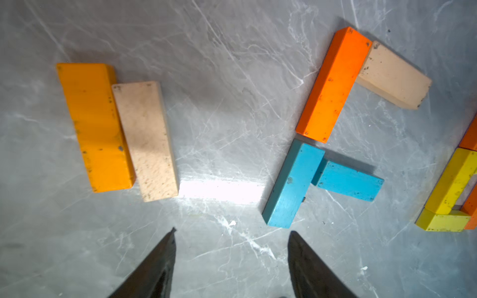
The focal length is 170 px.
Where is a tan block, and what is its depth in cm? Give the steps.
Location: (146, 139)
Opposite edges: (135, 82), (158, 199)
Apparent span = √((158 - 135)² + (199 - 82)²) = 119 px
Actual span ≈ 8.8 cm
Distance from the camera = focal length × actual span / apparent span = 170 × 8.8 / 119 = 12.6 cm
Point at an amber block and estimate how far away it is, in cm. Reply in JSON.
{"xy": [96, 126], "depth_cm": 11.8}
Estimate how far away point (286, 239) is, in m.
0.21
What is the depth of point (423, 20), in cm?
16.4
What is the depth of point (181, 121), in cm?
14.3
